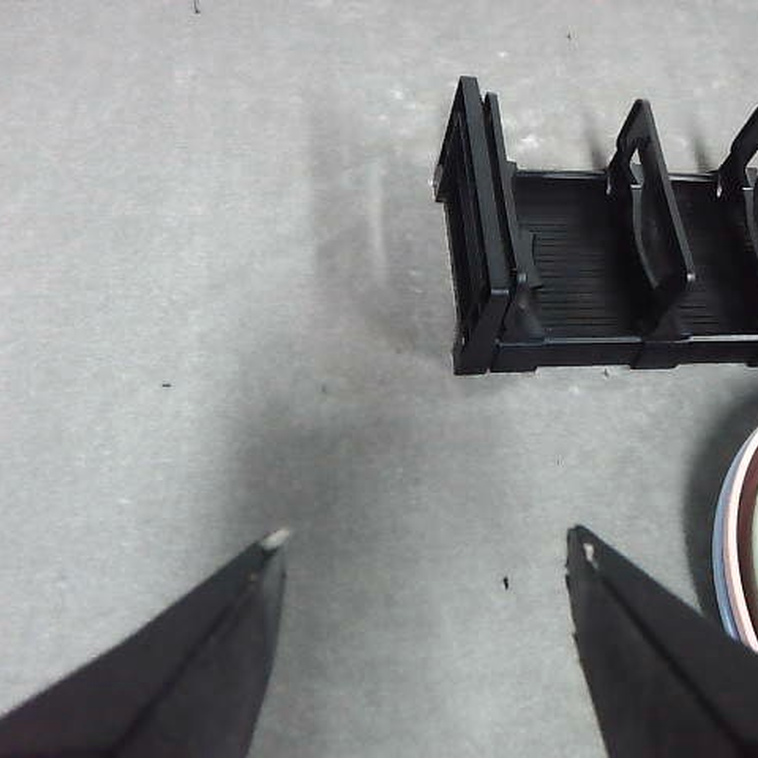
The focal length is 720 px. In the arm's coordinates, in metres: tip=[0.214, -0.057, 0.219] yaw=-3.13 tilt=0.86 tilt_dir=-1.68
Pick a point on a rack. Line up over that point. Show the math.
Rack: at (670, 300)
Spot straight below the gripper: (364, 681)
Gap right in the picture: about 0.131 m
Gap up in the picture: about 0.158 m
Picture right, in the arm's axes = (cos(yaw), sin(yaw)) = (cos(-3.13), sin(-3.13)) = (-1.000, -0.012)
Picture up, in the arm's axes = (-sin(yaw), cos(yaw)) = (0.012, -1.000)
Move = gap right * picture right + gap up * picture up = 0.131 * (-1.000, -0.012) + 0.158 * (0.012, -1.000) = (-0.129, -0.160) m
Target = tip + move = (0.214, -0.057) + (-0.129, -0.160) = (0.085, -0.217) m
Length of the move = sqrt((-0.129)^2 + (-0.160)^2) = 0.206 m
Lined up before moving (within 0.02 m)? 0.206 >= 0.02, so no
